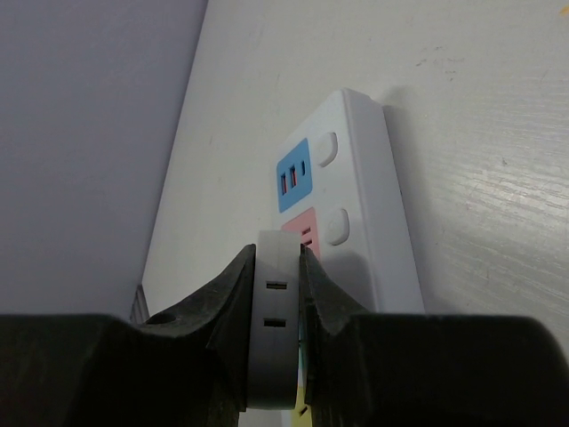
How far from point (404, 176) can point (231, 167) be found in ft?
0.711

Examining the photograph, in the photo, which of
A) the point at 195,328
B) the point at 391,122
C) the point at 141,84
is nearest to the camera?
the point at 195,328

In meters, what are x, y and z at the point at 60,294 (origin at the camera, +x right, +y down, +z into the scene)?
(-0.421, 0.151, 0.628)

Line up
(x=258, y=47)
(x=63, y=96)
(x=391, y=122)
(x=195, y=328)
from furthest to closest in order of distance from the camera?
(x=63, y=96) → (x=258, y=47) → (x=391, y=122) → (x=195, y=328)

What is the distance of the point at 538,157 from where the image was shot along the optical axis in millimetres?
114

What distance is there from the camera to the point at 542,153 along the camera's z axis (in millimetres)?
114

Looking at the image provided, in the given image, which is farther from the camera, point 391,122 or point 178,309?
point 391,122

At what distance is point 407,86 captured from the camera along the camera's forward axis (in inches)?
6.60

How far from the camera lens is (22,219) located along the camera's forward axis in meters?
0.569

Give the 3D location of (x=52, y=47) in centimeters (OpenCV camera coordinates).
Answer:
(-36.5, -25.1, 52.8)

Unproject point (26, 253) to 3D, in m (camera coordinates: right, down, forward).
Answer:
(-0.449, 0.070, 0.584)

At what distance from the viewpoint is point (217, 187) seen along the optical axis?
14.70 inches

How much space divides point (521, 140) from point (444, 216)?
3.8cm

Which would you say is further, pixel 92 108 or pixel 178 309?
pixel 92 108

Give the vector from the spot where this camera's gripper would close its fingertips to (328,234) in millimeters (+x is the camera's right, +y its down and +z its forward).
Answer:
(21, -9, 3)

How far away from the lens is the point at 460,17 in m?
0.147

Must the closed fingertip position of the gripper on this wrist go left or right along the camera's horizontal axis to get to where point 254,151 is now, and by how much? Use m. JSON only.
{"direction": "left", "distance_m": 0.027}

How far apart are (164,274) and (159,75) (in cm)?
34.7

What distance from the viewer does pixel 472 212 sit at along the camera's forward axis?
5.15 inches

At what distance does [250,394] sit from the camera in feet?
0.335

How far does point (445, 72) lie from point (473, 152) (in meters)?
0.041

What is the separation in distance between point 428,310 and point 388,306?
2.2cm

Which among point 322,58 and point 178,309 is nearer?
point 178,309

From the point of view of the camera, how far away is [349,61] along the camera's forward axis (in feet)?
0.685

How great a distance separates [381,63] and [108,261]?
636 millimetres

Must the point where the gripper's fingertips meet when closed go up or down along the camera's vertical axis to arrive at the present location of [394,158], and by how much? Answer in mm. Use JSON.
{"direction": "up", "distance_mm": 44}

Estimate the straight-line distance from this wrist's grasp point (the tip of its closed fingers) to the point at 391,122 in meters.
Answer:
0.087
